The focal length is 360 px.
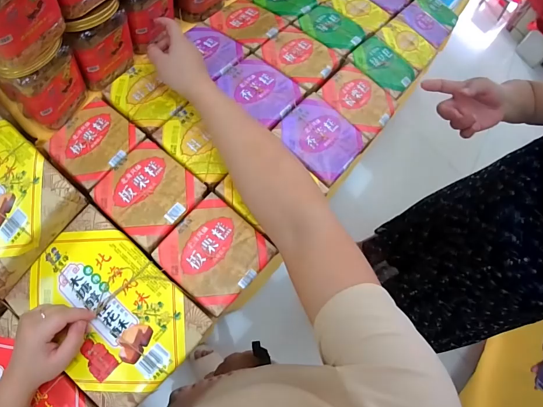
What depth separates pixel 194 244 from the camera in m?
0.385

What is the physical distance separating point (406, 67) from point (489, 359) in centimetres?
115.4

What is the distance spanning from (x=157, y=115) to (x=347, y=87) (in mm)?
279

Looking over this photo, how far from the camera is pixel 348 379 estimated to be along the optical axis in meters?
0.241

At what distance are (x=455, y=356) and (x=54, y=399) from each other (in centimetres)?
167.5

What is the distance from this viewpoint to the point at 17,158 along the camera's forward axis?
34.3cm

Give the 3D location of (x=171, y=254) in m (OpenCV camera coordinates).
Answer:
(-0.107, 0.055, 0.377)

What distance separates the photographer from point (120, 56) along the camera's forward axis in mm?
431

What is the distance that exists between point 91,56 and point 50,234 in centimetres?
22.8

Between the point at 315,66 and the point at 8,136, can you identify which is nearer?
the point at 8,136

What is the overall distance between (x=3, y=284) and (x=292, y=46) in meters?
0.518

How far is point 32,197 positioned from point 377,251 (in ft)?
3.237

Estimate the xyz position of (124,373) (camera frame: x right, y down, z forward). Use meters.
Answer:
(-0.153, 0.182, 0.331)

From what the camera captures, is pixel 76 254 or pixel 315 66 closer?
pixel 76 254

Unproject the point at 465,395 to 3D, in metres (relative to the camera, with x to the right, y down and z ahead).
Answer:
(0.741, 0.656, 1.038)

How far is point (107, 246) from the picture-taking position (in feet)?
1.229

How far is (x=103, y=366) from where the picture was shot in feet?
1.082

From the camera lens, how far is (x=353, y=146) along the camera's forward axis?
47.9cm

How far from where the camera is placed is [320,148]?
466mm

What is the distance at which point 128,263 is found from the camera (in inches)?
14.66
